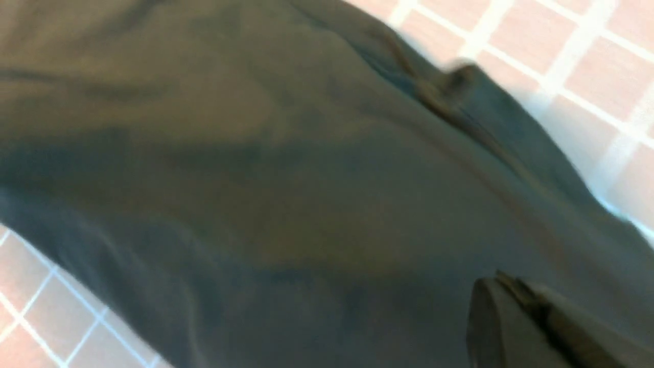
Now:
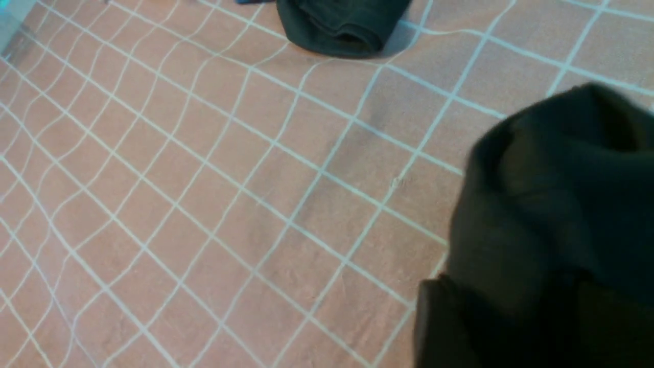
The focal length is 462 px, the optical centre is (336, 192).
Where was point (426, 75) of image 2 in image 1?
out of view
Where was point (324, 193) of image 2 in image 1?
out of view
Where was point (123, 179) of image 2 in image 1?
out of view
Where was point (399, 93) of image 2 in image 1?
out of view
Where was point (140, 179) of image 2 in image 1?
out of view
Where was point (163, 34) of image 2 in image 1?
out of view
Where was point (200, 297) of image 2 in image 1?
out of view
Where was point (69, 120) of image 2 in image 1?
out of view
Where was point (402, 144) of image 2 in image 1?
out of view
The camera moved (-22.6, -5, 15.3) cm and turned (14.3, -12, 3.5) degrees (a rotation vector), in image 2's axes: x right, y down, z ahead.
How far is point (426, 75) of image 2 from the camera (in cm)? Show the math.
Same point in image 1: out of view, so can't triangulate
Depth by eye ≈ 28.8 cm
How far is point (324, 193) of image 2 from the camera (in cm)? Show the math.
Same point in image 1: out of view, so can't triangulate
Depth by eye ≈ 29.8 cm
